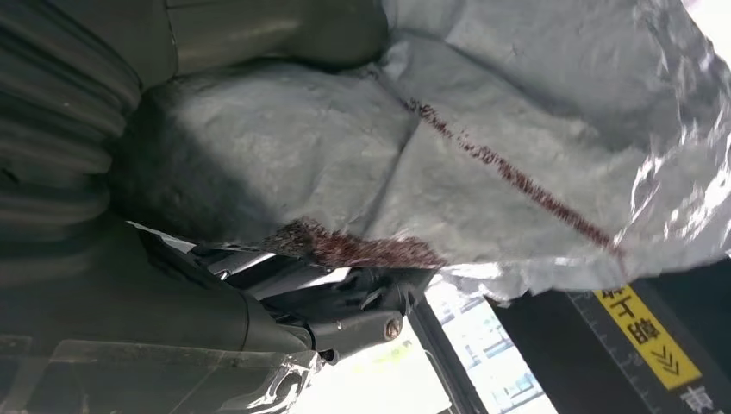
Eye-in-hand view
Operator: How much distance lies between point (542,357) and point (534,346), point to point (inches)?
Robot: 0.4 inches.
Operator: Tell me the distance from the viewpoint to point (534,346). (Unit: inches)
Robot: 13.7 inches.
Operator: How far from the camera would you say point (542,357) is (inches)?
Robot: 13.5 inches.
